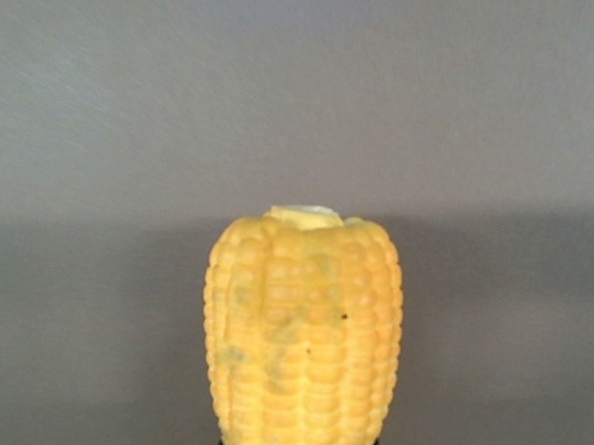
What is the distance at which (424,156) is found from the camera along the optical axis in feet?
0.56

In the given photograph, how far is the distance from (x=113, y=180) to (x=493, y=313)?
13.2cm

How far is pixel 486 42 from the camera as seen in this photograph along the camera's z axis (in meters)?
0.16

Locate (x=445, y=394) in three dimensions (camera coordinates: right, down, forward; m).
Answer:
(0.051, 0.059, 0.178)

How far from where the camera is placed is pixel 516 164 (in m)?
0.17

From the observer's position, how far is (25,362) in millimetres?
190

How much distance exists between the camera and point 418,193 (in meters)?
0.17

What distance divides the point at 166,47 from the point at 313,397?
0.12m

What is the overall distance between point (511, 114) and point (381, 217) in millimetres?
52

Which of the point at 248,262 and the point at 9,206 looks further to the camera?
the point at 9,206

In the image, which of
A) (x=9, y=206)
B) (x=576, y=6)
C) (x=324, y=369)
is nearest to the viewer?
(x=324, y=369)

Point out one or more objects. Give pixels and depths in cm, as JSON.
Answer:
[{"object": "corn", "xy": [302, 353], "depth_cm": 11.8}]

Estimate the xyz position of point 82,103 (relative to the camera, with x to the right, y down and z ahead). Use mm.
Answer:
(-67, -37, 178)

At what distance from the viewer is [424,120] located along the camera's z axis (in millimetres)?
169

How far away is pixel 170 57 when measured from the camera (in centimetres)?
17.3

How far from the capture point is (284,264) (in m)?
0.12

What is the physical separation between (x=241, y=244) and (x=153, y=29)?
0.09 metres

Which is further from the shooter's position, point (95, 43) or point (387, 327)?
point (95, 43)
